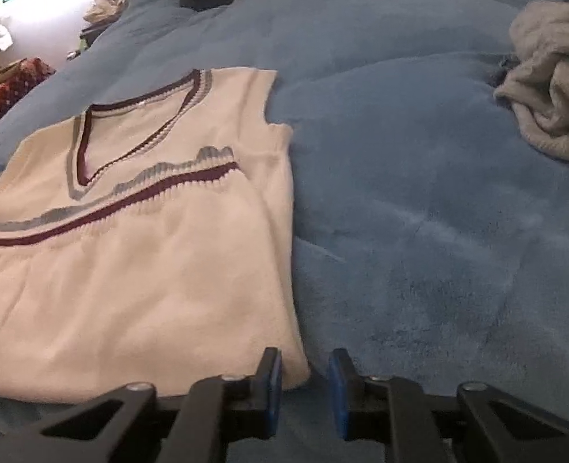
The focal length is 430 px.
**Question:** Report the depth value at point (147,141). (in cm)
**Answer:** 42 cm

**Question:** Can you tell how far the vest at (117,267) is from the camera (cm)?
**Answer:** 25 cm

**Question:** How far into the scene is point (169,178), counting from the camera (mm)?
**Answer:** 310 mm

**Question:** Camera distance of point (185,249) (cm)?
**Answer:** 24 cm

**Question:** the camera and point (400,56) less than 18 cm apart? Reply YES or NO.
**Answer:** NO

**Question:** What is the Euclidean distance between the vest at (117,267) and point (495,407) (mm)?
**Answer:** 231 mm

